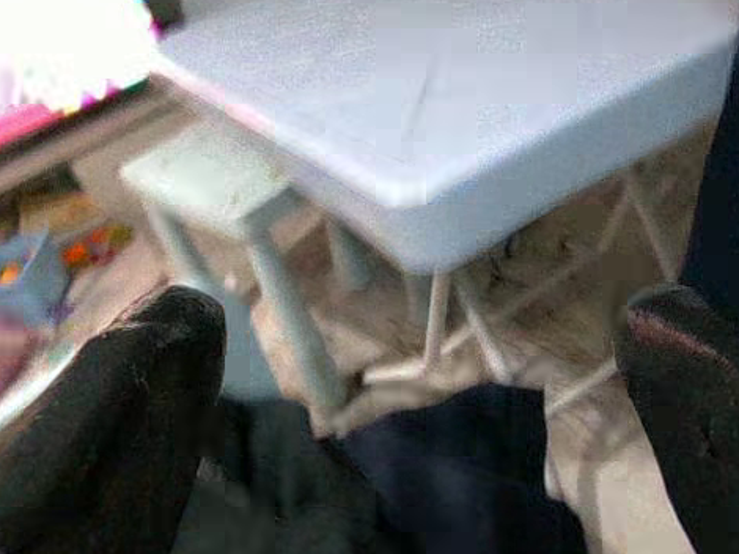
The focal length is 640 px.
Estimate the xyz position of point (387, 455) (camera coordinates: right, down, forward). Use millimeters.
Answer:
(9, 92, 326)

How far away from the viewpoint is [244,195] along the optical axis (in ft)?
3.11

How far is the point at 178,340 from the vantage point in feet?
0.27

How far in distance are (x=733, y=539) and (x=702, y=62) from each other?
14.08 inches

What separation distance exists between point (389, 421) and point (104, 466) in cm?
28.4

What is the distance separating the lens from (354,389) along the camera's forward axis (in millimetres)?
1168

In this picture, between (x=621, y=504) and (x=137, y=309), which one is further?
(x=621, y=504)

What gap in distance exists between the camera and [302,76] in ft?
1.67

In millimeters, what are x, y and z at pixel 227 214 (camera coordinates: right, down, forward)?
(-204, -89, 918)

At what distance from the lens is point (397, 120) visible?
38.3cm

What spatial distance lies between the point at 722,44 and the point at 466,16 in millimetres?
221

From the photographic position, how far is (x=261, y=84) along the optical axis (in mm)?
519

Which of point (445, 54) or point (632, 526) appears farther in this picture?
point (632, 526)

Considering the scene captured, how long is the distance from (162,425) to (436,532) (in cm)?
25.3

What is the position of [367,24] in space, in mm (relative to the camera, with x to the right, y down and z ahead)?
(-2, -231, 583)

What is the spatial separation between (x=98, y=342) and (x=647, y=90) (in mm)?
347

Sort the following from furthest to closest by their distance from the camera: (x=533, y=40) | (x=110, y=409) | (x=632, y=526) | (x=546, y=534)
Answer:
(x=632, y=526), (x=533, y=40), (x=546, y=534), (x=110, y=409)

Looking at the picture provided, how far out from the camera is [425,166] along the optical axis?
32.7 centimetres

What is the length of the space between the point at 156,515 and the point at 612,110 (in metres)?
0.33

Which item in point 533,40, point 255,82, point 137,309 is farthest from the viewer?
point 255,82

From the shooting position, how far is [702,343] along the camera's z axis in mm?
79

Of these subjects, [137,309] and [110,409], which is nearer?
[110,409]

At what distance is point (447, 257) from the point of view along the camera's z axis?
1.076 feet
